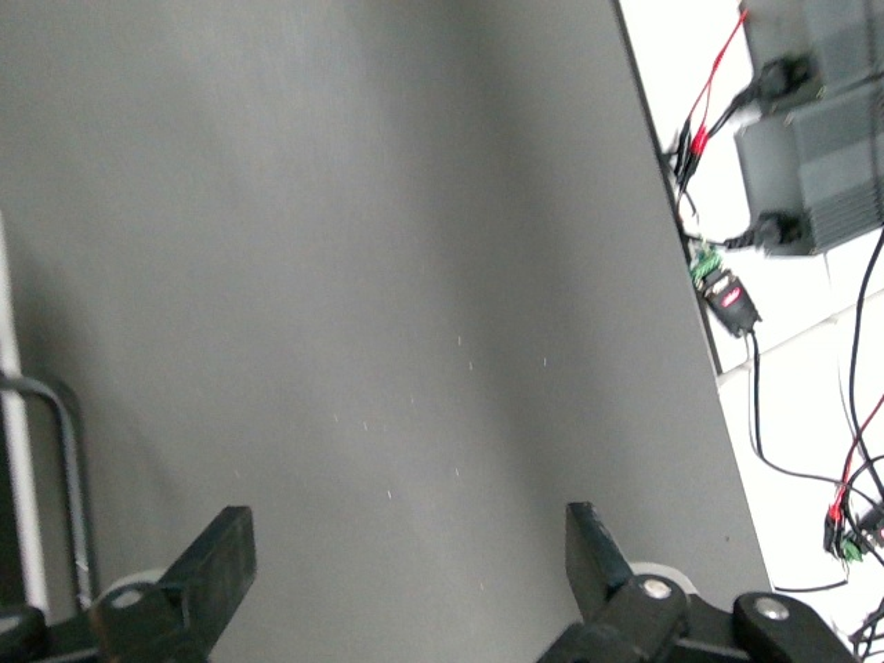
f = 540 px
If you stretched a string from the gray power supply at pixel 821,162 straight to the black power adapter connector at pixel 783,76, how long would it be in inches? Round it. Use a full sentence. Measured point to point, the gray power supply at pixel 821,162 and the black power adapter connector at pixel 783,76 are 3 inches apart.
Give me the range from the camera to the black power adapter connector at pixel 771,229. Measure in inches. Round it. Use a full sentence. The camera is separated from the black power adapter connector at pixel 771,229 by 19 inches.
